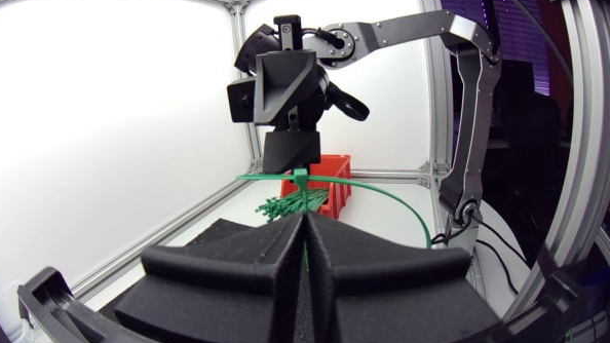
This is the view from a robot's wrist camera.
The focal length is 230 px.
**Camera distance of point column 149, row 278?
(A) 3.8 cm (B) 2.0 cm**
A

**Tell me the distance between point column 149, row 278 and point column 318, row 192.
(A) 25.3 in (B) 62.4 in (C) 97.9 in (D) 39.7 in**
A

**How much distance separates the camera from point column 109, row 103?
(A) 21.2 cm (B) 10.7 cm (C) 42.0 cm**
C

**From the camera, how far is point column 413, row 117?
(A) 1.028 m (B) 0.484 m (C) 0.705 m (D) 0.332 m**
C

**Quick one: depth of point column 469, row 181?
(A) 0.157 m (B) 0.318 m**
B

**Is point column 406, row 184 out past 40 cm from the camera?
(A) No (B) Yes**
B

